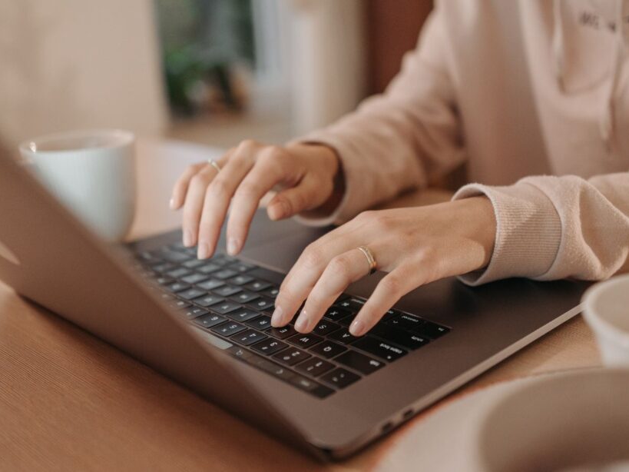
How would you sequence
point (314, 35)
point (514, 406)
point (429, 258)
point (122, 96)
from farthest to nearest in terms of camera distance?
point (314, 35)
point (122, 96)
point (429, 258)
point (514, 406)

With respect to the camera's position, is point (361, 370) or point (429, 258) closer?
point (361, 370)

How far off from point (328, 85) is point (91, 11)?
103 cm

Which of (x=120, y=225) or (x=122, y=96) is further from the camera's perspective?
(x=122, y=96)

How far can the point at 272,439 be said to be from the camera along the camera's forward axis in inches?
15.7

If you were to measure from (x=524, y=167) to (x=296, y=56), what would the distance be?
6.84 ft

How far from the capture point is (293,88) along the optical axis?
317cm

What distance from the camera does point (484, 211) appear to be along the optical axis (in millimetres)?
584

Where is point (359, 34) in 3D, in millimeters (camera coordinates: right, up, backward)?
(200, 901, -3137)

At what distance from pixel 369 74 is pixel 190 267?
2.67 metres

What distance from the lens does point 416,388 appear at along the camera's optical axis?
415mm

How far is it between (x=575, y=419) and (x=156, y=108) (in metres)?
2.45

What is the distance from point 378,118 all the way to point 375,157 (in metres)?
0.12

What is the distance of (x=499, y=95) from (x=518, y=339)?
2.39ft

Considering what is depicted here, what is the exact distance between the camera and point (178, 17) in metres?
2.85

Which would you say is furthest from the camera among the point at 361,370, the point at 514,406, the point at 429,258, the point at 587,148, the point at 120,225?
the point at 587,148

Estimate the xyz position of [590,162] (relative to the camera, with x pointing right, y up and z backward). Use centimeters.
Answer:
(40, 11, -100)

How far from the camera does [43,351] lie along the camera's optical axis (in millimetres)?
535

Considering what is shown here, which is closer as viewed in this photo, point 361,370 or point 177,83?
point 361,370

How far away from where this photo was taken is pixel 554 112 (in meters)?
1.02

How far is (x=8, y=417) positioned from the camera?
44 cm

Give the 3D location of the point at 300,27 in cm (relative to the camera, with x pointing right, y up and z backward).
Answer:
(-6, 88, -295)

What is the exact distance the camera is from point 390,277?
51cm
